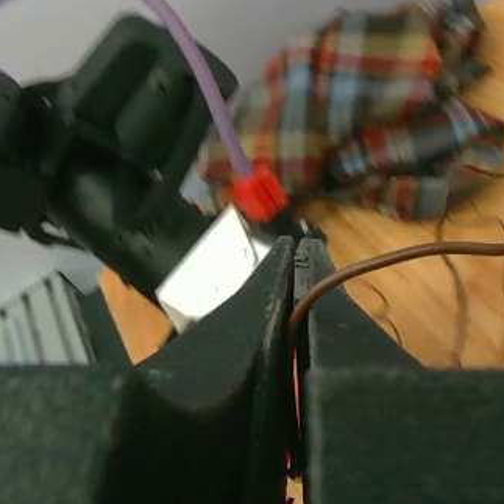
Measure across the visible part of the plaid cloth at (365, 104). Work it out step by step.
Physical span ≈ 20.8 cm
Endpoints: (349, 13), (386, 212)
Span in the image = √((386 − 349)² + (212 − 13)²) = 202 px
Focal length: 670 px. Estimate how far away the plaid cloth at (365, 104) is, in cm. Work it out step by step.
Depth = focal length × physical span / span in the image = 670 × 20.8 / 202 = 69.0 cm
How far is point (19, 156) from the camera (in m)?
0.311
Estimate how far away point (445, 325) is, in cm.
55.9
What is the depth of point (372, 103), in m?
0.645
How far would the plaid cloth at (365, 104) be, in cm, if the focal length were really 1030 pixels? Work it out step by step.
Depth = focal length × physical span / span in the image = 1030 × 20.8 / 202 = 106.1 cm
